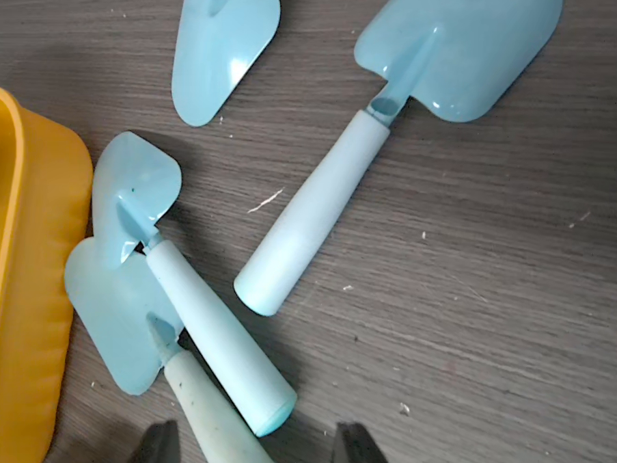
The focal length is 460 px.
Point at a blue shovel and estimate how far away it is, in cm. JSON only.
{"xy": [462, 27], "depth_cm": 19.4}
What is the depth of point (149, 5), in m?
0.322
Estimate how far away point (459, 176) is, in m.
0.205
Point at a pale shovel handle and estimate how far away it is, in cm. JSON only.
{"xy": [257, 388], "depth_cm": 21.1}
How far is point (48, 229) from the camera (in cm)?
28.5
